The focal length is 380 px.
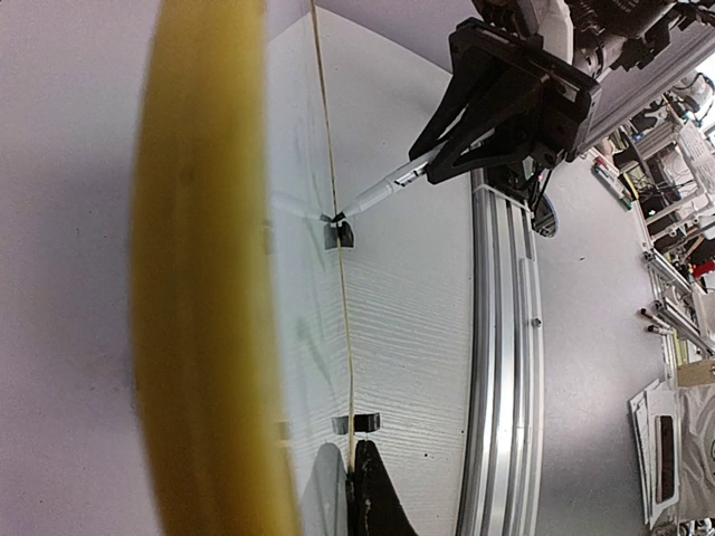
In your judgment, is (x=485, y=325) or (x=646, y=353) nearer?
(x=485, y=325)

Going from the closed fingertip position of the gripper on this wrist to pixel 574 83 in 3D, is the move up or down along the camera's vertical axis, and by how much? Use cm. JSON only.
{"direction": "up", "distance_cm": 15.2}

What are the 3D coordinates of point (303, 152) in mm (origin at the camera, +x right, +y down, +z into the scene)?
(-43, -106, 358)

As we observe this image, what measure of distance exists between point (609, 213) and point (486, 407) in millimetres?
545

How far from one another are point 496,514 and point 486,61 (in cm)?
36.9

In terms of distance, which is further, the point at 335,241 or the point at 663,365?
the point at 663,365

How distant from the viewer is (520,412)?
0.34 m

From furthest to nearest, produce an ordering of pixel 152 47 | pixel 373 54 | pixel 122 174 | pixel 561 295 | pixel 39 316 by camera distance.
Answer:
pixel 373 54
pixel 561 295
pixel 152 47
pixel 122 174
pixel 39 316

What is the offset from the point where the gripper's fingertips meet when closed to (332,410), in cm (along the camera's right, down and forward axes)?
(-1.2, 6.2, 18.1)

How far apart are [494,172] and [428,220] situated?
153 mm

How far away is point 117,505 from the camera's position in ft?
0.61

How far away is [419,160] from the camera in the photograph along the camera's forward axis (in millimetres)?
200

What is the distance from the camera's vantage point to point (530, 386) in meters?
0.36

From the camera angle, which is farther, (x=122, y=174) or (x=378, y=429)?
(x=122, y=174)

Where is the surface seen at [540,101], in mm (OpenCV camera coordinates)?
(112, -93, 189)

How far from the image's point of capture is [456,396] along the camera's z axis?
33.1cm

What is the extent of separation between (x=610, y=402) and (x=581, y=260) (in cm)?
21.6

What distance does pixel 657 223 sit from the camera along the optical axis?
156.7 cm

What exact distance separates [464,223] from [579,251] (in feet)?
0.77

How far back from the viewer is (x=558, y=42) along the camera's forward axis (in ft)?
0.55

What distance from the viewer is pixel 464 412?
1.074 ft

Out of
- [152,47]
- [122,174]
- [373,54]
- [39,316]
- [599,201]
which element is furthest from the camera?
[599,201]

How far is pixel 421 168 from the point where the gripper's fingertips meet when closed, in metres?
0.15

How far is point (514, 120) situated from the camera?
0.21 m

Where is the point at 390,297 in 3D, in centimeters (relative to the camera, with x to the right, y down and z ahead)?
(3.9, 3.3, 34.5)

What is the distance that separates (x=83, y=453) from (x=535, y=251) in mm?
520

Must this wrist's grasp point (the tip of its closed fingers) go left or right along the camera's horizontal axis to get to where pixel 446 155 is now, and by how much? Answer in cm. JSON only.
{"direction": "right", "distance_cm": 5.3}
